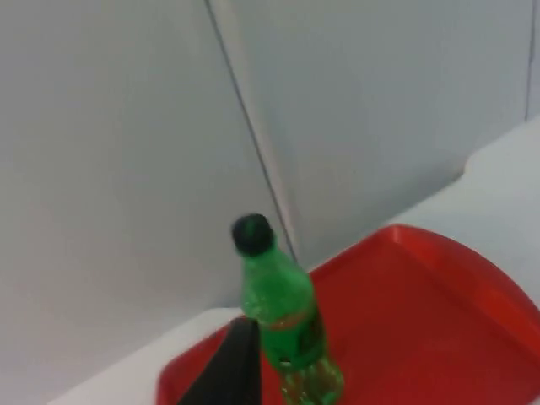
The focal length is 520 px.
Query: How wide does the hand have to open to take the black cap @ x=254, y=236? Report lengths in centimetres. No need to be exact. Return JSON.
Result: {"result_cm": 3}
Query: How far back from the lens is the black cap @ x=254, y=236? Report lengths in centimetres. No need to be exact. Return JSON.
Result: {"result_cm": 36}
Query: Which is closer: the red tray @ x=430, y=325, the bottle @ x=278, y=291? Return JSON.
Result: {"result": "bottle"}
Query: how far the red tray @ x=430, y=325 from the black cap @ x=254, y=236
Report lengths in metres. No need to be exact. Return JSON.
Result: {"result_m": 0.28}
